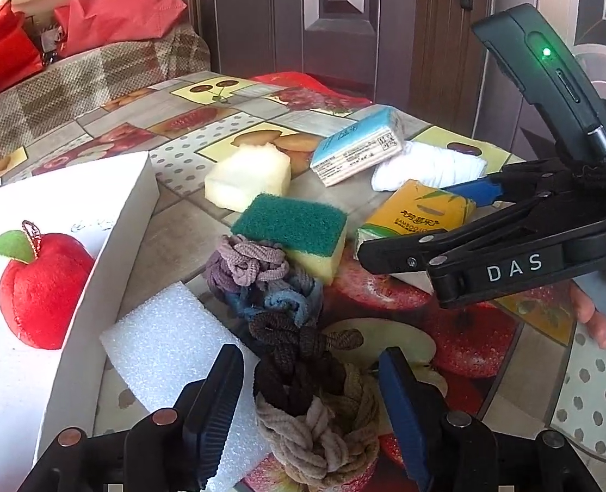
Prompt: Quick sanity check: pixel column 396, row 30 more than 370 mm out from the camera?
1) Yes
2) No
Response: 1

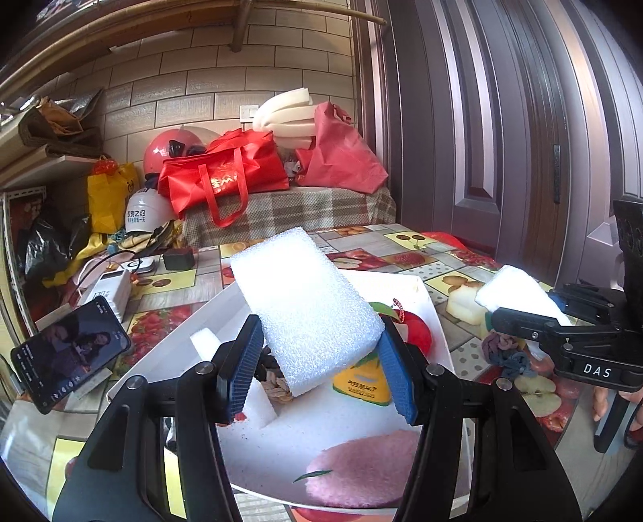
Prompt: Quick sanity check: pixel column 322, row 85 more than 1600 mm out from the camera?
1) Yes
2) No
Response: 2

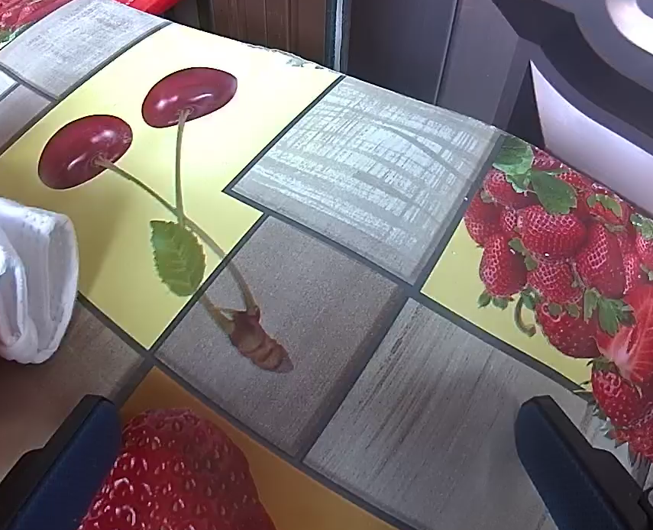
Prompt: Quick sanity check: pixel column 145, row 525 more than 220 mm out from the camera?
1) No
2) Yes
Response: 1

